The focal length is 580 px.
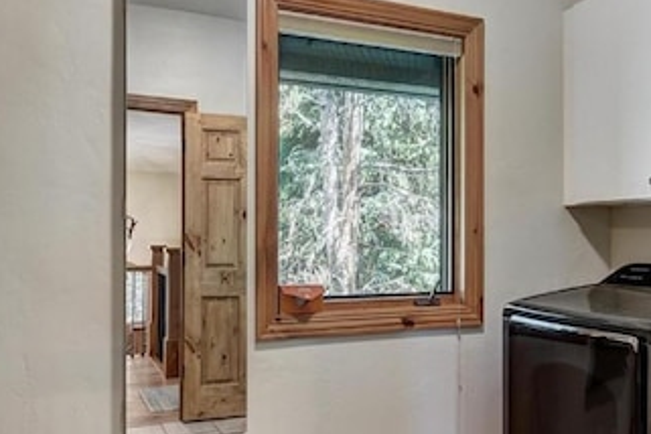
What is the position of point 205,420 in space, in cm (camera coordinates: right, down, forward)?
(-41, 70, 196)

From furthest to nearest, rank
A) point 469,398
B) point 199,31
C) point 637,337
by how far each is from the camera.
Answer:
1. point 469,398
2. point 199,31
3. point 637,337

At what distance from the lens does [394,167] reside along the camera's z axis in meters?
2.49

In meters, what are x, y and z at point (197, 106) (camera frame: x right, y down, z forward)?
(-0.44, -0.38, 1.99)

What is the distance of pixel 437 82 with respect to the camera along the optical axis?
99.5 inches

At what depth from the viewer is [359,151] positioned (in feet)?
7.97

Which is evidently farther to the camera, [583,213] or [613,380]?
[583,213]

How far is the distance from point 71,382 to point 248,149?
96 cm

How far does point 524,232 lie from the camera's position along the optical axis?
2.53 meters

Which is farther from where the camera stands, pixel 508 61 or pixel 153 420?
pixel 508 61

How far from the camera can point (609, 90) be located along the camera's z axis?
2.36m

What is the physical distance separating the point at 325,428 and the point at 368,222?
2.77 feet

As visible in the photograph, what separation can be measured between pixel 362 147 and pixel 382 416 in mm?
1099

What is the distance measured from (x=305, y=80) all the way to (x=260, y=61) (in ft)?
0.94

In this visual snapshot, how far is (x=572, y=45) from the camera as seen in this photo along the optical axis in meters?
2.56

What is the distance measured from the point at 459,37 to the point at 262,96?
93cm

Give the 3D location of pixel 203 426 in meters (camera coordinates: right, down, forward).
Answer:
(-0.42, 0.72, 1.96)

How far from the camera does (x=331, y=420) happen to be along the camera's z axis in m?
2.16

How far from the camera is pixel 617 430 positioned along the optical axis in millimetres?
1685

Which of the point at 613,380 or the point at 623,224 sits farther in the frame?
the point at 623,224

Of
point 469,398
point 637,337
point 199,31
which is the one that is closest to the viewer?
point 637,337

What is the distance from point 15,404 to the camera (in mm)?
1751

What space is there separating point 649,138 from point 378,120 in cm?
105
